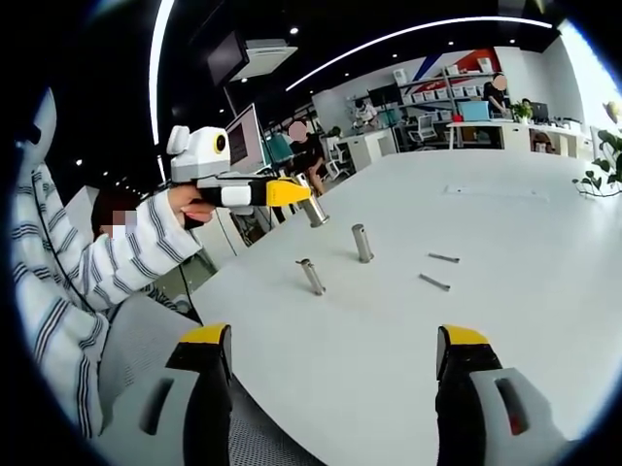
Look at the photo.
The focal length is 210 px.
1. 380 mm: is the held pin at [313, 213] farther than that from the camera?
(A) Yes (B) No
(B) No
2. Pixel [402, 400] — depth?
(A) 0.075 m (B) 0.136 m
(B) 0.136 m
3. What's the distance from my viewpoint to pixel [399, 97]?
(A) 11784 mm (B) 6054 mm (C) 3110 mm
(C) 3110 mm
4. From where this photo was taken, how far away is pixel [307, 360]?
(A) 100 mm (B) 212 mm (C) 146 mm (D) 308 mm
(B) 212 mm
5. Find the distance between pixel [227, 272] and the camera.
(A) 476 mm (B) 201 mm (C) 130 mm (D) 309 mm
(A) 476 mm
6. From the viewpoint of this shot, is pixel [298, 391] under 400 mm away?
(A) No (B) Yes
(B) Yes
